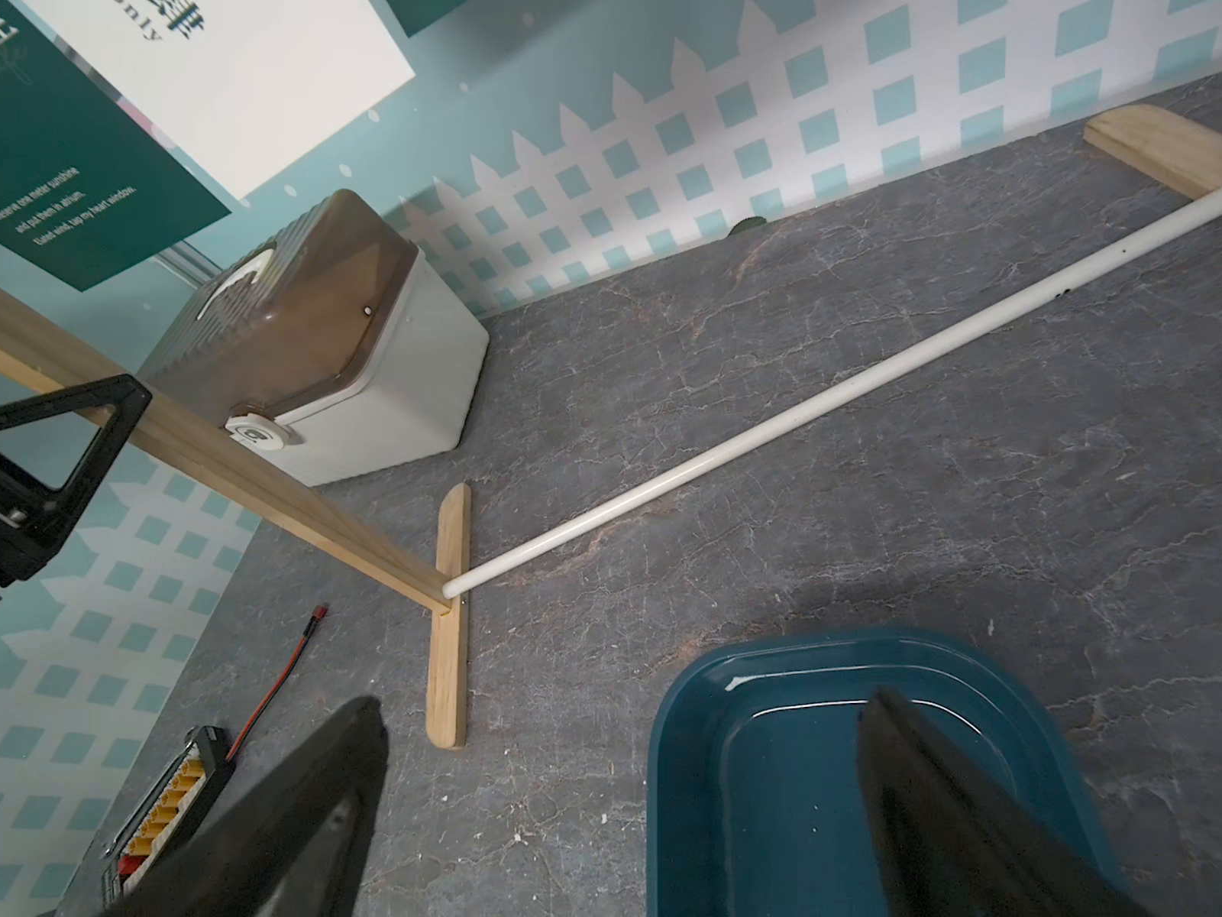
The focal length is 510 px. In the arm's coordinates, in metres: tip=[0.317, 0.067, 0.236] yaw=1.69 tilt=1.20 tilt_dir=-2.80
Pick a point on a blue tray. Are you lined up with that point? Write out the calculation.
Blue tray: at (756, 813)
Going straight down, the gripper lands at: (850, 832)
Error right in the image ≈ -0.044 m
Error up in the image ≈ 0.008 m
Image right, in the arm's axes = (cos(yaw), sin(yaw)) = (cos(1.69), sin(1.69)) = (-0.119, 0.993)
Image up, in the arm's axes = (-sin(yaw), cos(yaw)) = (-0.993, -0.119)
Move = error right × image right + error up × image up = -0.044 × (-0.119, 0.993) + 0.008 × (-0.993, -0.119) = (-0.003, -0.045) m
New position = tip + move = (0.317, 0.067) + (-0.003, -0.045) = (0.314, 0.022) m
Length of the move = √((-0.003)² + (-0.045)²) = 0.045 m
Lined up (within 0.02 m)? 0.045 ≥ 0.02, so no
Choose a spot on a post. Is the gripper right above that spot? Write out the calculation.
Post: at (23, 329)
Going straight down, the gripper lands at: (850, 832)
Error right in the image ≈ -0.265 m
Error up in the image ≈ 0.164 m
Image right, in the arm's axes = (cos(yaw), sin(yaw)) = (cos(1.69), sin(1.69)) = (-0.119, 0.993)
Image up, in the arm's axes = (-sin(yaw), cos(yaw)) = (-0.993, -0.119)
Move = error right × image right + error up × image up = -0.265 × (-0.119, 0.993) + 0.164 × (-0.993, -0.119) = (-0.131, -0.283) m
New position = tip + move = (0.317, 0.067) + (-0.131, -0.283) = (0.186, -0.216) m
Length of the move = √((-0.131)² + (-0.283)²) = 0.312 m
Lined up (within 0.02 m)? 0.312 ≥ 0.02, so no
